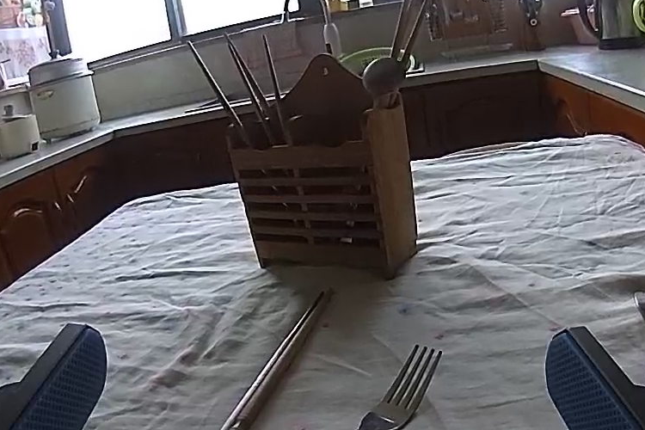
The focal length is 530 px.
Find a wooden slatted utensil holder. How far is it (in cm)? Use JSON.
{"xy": [328, 194], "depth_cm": 43.8}
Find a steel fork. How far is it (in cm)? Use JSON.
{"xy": [404, 396], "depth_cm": 27.6}
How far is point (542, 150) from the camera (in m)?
0.682
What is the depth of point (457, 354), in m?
0.304
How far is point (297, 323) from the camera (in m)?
0.381
